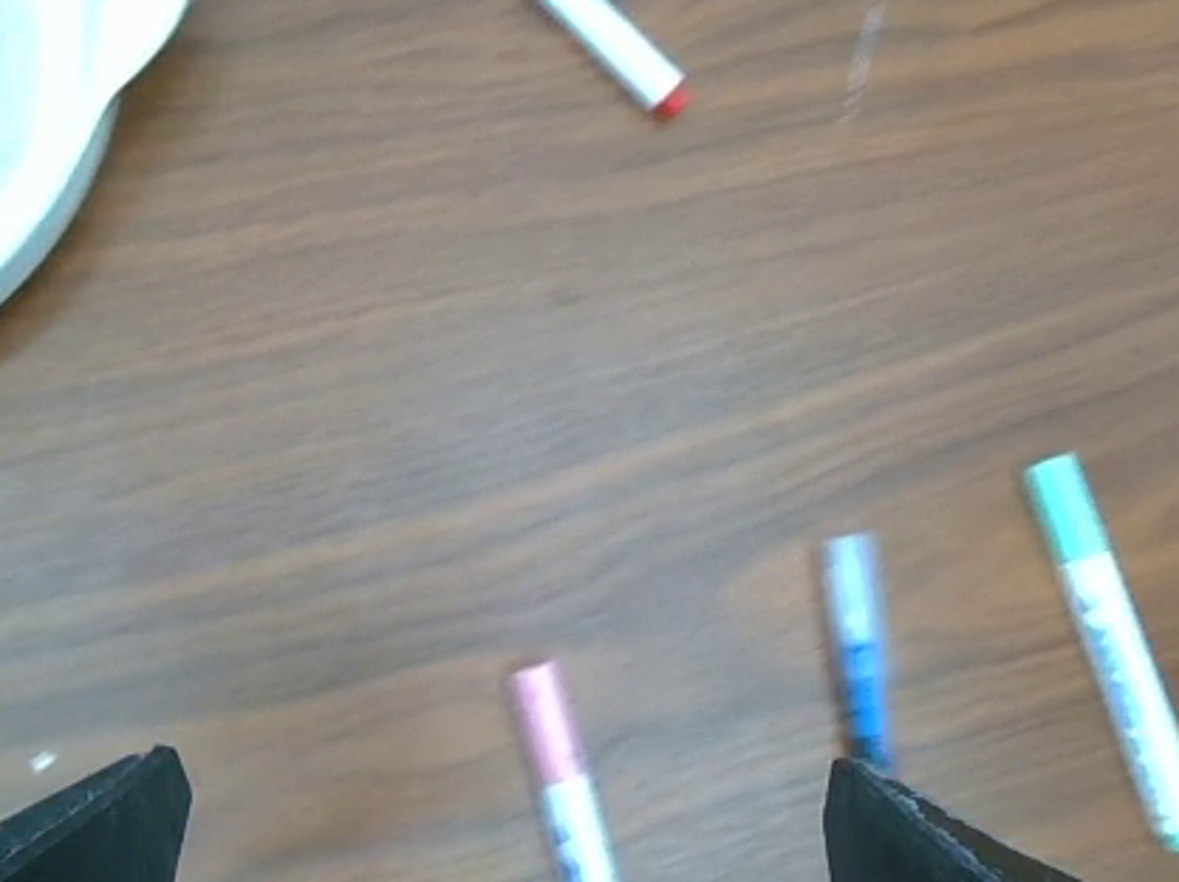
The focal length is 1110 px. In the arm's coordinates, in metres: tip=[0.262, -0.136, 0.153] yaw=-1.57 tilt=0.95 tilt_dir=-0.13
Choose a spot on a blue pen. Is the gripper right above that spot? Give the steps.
Blue pen: pixel (855, 592)
Where the gripper would land: (421, 746)
Gap right in the picture ≈ 0.118 m
Gap up in the picture ≈ 0.043 m
Picture right, in the arm's axes = (cos(yaw), sin(yaw)) = (cos(-1.57), sin(-1.57)) = (0.001, -1.000)
Picture up, in the arm's axes = (-sin(yaw), cos(yaw)) = (1.000, 0.001)
Move = gap right × picture right + gap up × picture up = 0.118 × (0.001, -1.000) + 0.043 × (1.000, 0.001) = (0.043, -0.118) m
New position = tip + move = (0.262, -0.136) + (0.043, -0.118) = (0.305, -0.254) m
Distance to move = √(0.043² + (-0.118)²) = 0.126 m
Lined up (within 0.02 m)? 0.126 ≥ 0.02, so no
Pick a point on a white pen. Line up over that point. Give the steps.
White pen: pixel (564, 790)
Where the gripper would land: (421, 746)
Gap right in the picture ≈ 0.036 m
Gap up in the picture ≈ -0.011 m
Picture right, in the arm's axes = (cos(yaw), sin(yaw)) = (cos(-1.57), sin(-1.57)) = (0.001, -1.000)
Picture up, in the arm's axes = (-sin(yaw), cos(yaw)) = (1.000, 0.001)
Move = gap right × picture right + gap up × picture up = 0.036 × (0.001, -1.000) + (-0.011) × (1.000, 0.001) = (-0.011, -0.036) m
New position = tip + move = (0.262, -0.136) + (-0.011, -0.036) = (0.251, -0.172) m
Distance to move = √((-0.011)² + (-0.036)²) = 0.038 m
Lined up to begin with (within 0.02 m)? 0.038 ≥ 0.02, so no
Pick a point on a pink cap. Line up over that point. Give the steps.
Pink cap: pixel (538, 694)
Where the gripper would land: (421, 746)
Gap right in the picture ≈ 0.030 m
Gap up in the picture ≈ 0.014 m
Picture right, in the arm's axes = (cos(yaw), sin(yaw)) = (cos(-1.57), sin(-1.57)) = (0.001, -1.000)
Picture up, in the arm's axes = (-sin(yaw), cos(yaw)) = (1.000, 0.001)
Move = gap right × picture right + gap up × picture up = 0.030 × (0.001, -1.000) + 0.014 × (1.000, 0.001) = (0.014, -0.030) m
New position = tip + move = (0.262, -0.136) + (0.014, -0.030) = (0.276, -0.166) m
Distance to move = √(0.014² + (-0.030)²) = 0.033 m
Lined up to begin with (within 0.02 m)? 0.033 ≥ 0.02, so no
